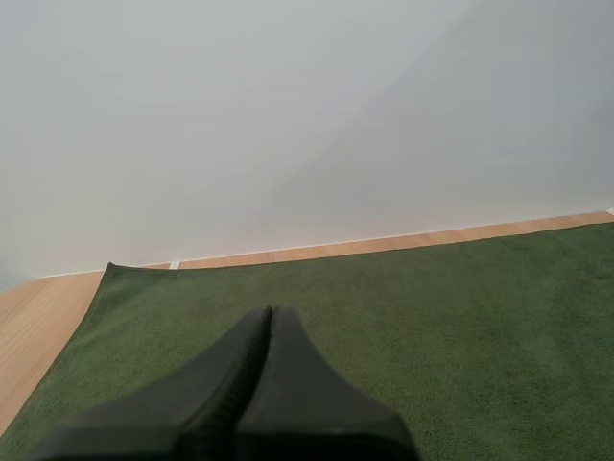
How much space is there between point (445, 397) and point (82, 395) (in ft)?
0.933

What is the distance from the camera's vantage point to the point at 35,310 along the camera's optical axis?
41.9 cm

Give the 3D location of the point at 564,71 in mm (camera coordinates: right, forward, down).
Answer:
(296, 436, -186)

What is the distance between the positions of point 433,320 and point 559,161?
30.8cm

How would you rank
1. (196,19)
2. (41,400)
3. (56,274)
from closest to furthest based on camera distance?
(41,400) < (196,19) < (56,274)

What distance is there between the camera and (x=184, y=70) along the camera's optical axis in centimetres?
39.4

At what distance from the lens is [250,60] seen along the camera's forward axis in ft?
1.302

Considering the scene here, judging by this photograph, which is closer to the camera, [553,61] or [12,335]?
[12,335]

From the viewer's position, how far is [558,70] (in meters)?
0.435

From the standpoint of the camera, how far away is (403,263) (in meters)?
0.442

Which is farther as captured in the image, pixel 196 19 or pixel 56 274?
pixel 56 274

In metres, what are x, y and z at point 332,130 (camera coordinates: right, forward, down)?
(0.022, 0.439, -0.116)

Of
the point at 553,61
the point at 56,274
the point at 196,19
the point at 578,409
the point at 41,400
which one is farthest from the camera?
the point at 56,274

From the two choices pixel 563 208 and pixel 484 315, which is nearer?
pixel 484 315

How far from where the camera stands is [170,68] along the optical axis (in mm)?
392

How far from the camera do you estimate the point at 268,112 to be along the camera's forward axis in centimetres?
42.3

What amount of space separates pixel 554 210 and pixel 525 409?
0.357 meters

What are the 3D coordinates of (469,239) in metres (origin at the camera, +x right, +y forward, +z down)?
(0.203, 0.484, 0.014)

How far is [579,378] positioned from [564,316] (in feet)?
0.248

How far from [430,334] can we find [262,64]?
0.322m

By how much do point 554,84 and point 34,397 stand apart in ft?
2.032

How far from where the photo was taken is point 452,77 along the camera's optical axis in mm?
426

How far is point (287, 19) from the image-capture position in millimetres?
383
